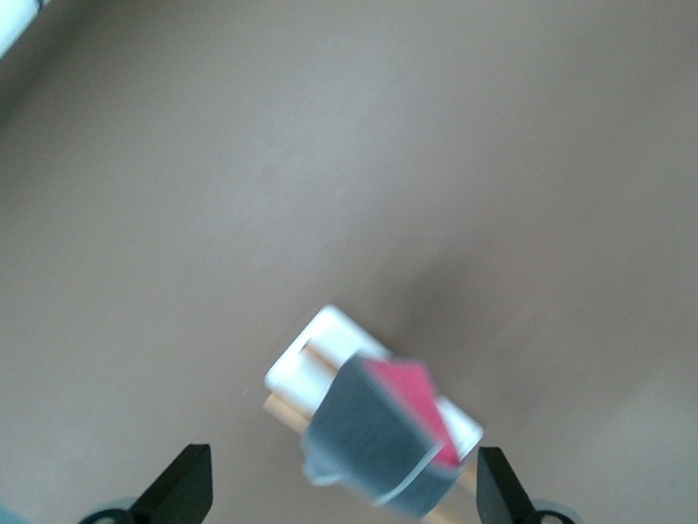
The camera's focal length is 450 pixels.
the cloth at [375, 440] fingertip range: 0.107 m
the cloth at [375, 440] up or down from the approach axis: down
